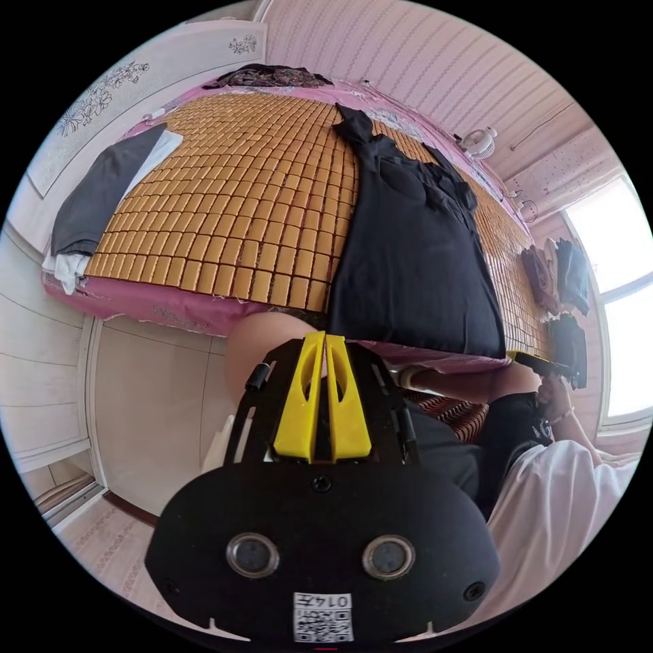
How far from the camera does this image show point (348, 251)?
0.357 metres

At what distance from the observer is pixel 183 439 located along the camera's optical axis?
0.797 metres

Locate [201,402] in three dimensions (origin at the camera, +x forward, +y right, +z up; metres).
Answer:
(0.864, -0.692, -0.372)

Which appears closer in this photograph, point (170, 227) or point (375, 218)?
point (170, 227)

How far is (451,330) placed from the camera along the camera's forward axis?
0.422 meters

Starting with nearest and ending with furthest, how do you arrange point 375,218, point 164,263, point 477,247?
1. point 164,263
2. point 375,218
3. point 477,247

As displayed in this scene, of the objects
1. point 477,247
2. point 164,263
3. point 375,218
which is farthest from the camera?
point 477,247

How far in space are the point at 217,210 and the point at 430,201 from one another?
23.98 inches

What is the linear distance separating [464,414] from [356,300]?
50.8 centimetres

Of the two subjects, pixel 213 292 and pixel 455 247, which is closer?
pixel 213 292

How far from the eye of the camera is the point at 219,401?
35.28 inches

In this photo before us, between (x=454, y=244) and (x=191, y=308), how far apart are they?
721mm

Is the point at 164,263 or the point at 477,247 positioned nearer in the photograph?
the point at 164,263

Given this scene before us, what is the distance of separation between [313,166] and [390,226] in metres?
0.262

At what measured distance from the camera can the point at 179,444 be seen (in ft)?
2.560

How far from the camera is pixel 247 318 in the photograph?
0.328 metres

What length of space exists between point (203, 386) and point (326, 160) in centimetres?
112.8

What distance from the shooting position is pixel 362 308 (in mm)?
353

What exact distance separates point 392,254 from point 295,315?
252 millimetres

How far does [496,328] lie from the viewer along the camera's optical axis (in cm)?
48.7

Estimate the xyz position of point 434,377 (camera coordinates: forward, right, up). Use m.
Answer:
(1.046, 0.636, -0.264)

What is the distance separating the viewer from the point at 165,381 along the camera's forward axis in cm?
81.3

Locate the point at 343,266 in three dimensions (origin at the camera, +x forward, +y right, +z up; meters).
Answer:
(0.348, 0.027, 0.125)
